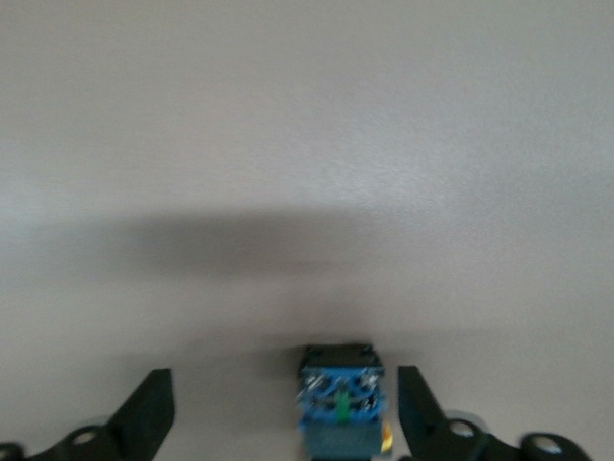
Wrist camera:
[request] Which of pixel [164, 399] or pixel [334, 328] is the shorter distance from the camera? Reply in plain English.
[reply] That's pixel [164, 399].
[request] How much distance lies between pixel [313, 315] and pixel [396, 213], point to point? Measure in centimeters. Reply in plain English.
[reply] About 6.1 cm apart.
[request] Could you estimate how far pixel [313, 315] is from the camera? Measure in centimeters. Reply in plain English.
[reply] The camera is 18.4 cm from pixel [313, 315].
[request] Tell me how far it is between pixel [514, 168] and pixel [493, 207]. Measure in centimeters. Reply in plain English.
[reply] About 2.0 cm, straight-line.
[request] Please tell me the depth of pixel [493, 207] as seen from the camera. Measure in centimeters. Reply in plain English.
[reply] Around 18.0 cm.
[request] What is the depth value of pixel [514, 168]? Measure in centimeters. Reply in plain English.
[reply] Somewhere near 17.9 cm.
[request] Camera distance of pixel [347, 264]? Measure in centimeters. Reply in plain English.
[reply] Roughly 18.2 cm from the viewpoint.
